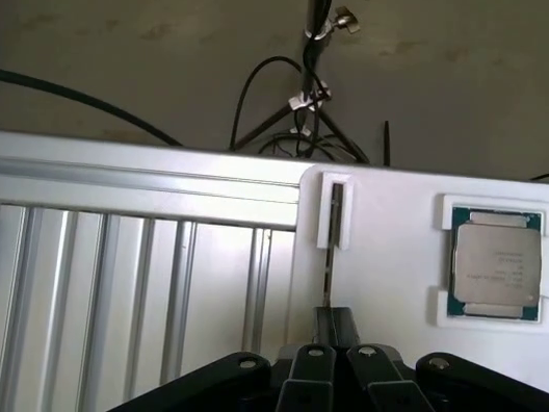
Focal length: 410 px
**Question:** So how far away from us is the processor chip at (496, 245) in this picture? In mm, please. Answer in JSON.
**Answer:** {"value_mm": 198}

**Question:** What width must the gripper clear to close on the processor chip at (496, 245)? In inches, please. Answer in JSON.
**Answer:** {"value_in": 1.7}

